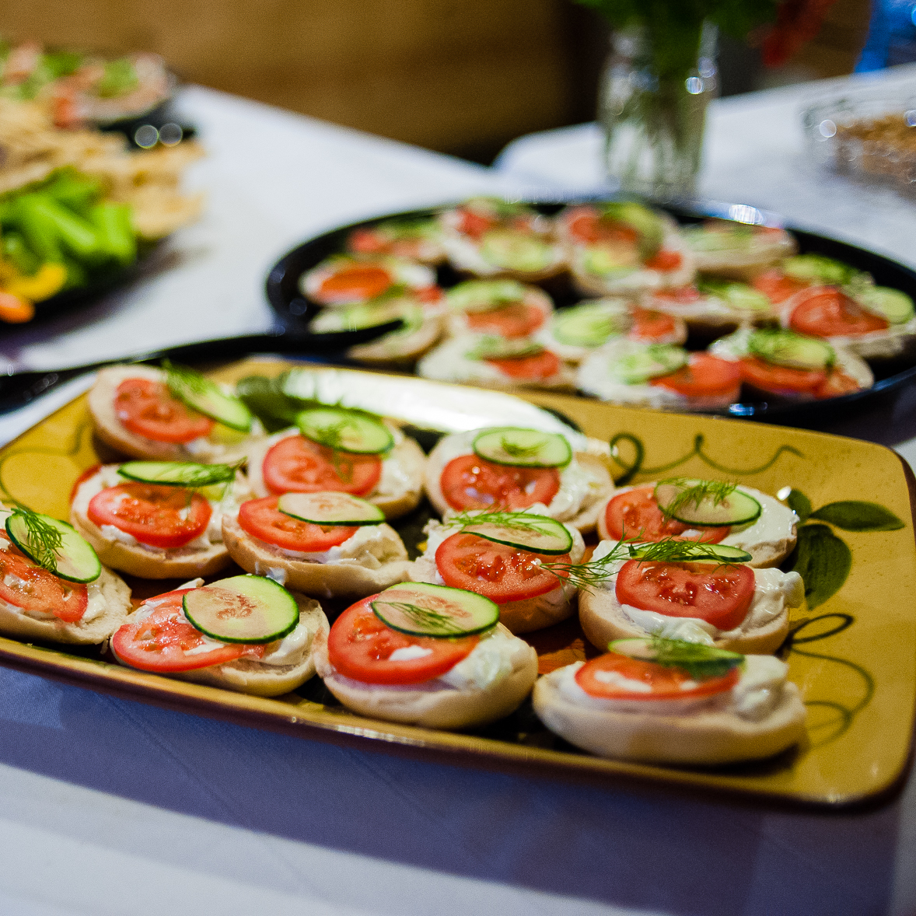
the glass flower vase at x=655, y=114 camera range: 85 cm
the glass flower vase at x=655, y=114_width: 7 cm
real-world larger the open-faced bagel appetizer at x=673, y=703/the tomato slice at x=650, y=677: The open-faced bagel appetizer
